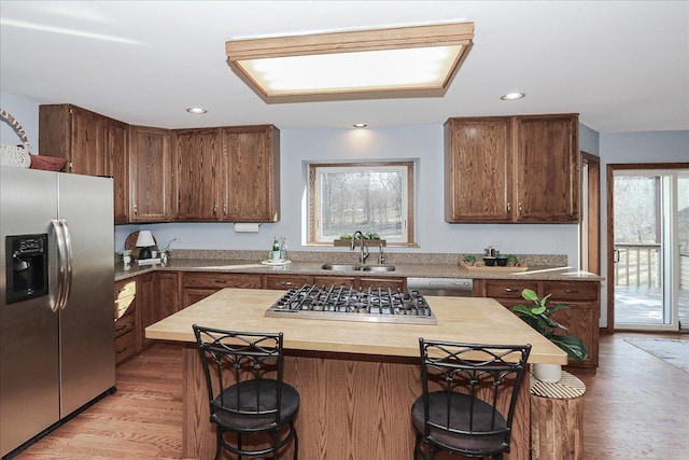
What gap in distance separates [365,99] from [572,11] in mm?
1597

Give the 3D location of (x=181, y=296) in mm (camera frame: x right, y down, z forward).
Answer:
(-1670, 683, 3727)

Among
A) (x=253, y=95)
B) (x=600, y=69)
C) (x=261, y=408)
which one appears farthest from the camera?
(x=253, y=95)

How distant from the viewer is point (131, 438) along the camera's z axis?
230 cm

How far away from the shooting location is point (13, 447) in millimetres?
2086

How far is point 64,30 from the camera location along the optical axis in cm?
190

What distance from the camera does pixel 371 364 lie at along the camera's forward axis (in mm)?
1835

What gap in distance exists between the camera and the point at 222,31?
1896 millimetres

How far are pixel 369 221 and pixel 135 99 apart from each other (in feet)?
8.41

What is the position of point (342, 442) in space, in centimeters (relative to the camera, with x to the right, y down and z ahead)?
(-1, 109, 188)

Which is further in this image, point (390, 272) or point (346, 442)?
point (390, 272)

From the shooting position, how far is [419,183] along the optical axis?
159 inches

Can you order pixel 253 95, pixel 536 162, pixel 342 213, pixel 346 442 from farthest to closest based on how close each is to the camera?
pixel 342 213, pixel 536 162, pixel 253 95, pixel 346 442

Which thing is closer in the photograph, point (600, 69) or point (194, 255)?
point (600, 69)

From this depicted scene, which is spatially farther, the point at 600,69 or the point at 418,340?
the point at 600,69

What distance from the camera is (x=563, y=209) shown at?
346 cm

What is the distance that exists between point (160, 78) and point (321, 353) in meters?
2.15

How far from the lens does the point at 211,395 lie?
5.30ft

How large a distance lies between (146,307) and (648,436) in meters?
4.16

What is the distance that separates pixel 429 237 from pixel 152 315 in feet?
9.83

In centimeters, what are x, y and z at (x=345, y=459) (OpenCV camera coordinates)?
(0, 119, 188)

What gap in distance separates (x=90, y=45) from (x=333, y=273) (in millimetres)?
2400

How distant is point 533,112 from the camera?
3375 mm
